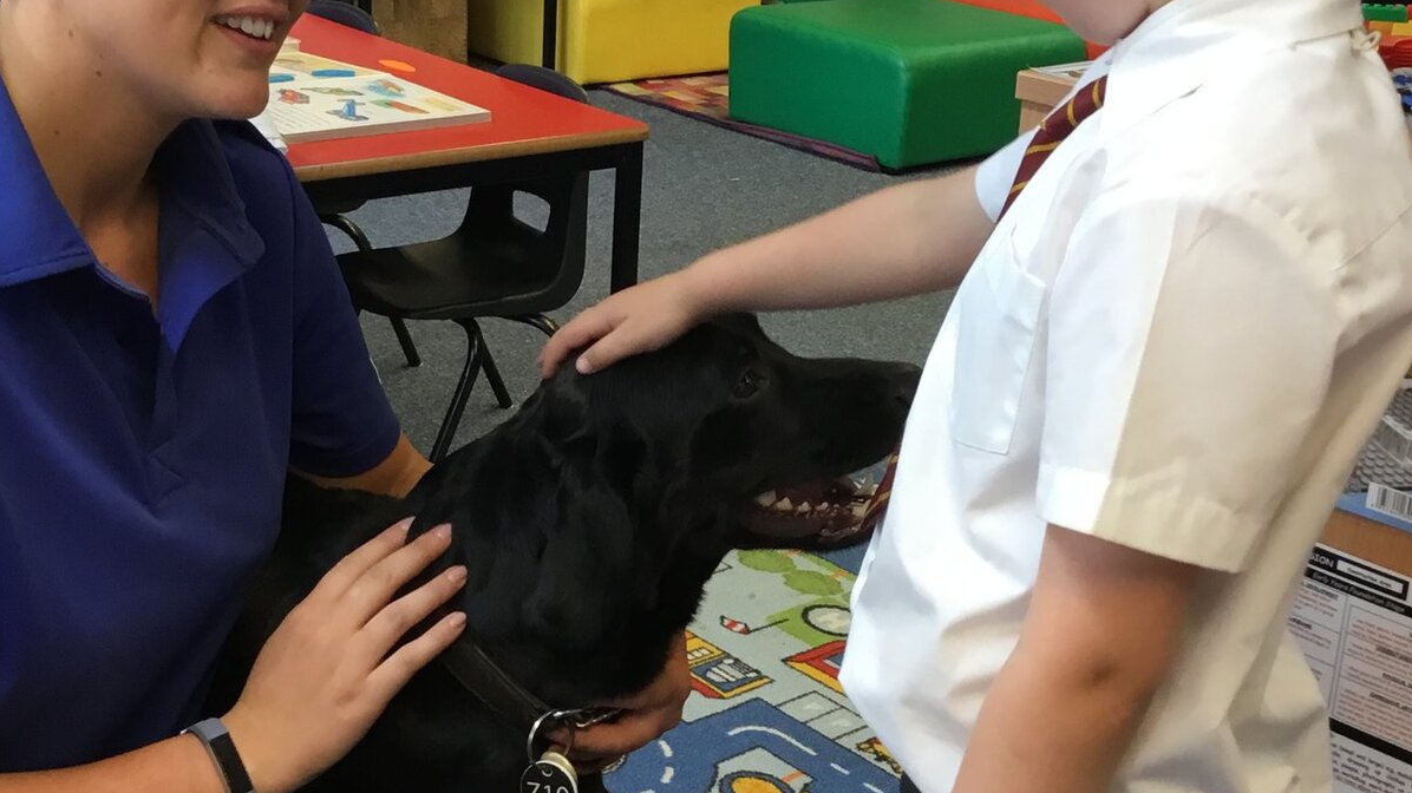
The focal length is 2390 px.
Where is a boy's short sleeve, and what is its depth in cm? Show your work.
Location: (1181, 377)
Endpoints: (1154, 550), (1211, 200)
Size in pixels = sqrt((1211 - 1154)^2 + (550 - 200)^2) = 355 px
True size ≈ 18.0 cm
Depth = focal length * true size / size in pixels = 2390 * 18.0 / 355 = 121.2 cm
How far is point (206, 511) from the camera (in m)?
1.39
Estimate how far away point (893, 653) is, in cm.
131.6
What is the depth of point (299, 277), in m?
1.47
